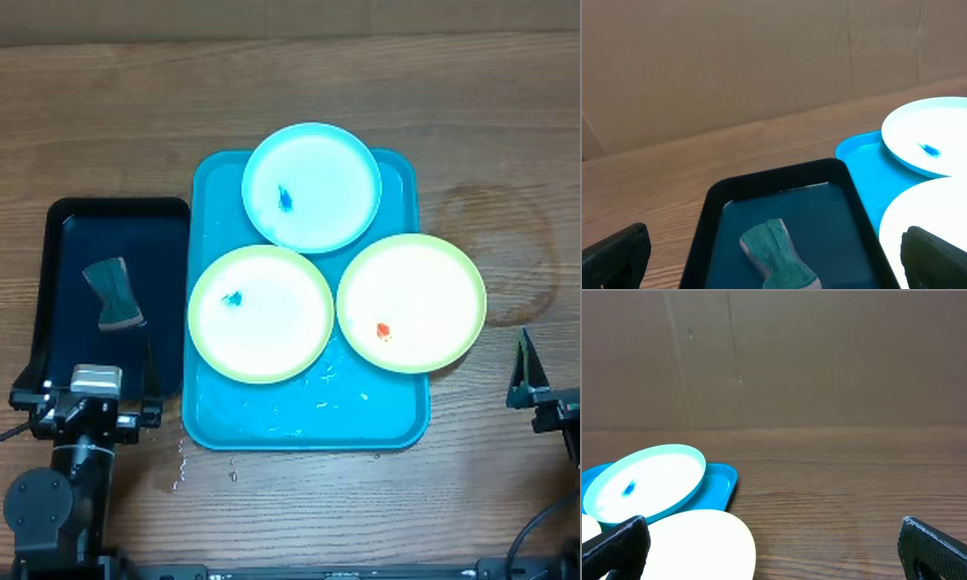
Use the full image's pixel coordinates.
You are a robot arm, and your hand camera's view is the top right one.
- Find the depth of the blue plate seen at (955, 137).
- 0.372 metres.
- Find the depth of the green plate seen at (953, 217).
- 0.266 metres.
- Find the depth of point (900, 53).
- 0.564 metres.
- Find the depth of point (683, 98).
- 0.612 metres.
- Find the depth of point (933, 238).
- 0.080 metres.
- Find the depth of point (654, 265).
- 0.316 metres.
